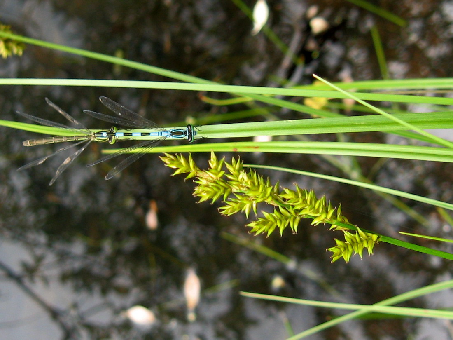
Q: How far does the point at (414, 28) lie from the point of view of this shot?
A: 20.4cm
Q: Estimate the camera's range to the mating damselfly pair.
A: 14.0cm
Q: How far back from the lens is the point at (290, 211)?
A: 10.0cm
Q: What distance is the point at (398, 71) from the camera at?
A: 20.7cm
Q: Between the point at (398, 71) and the mating damselfly pair at (106, 136), how far is it?
A: 16.1cm
Q: how far away is the point at (392, 50) from the camera in this shot
A: 20.7cm
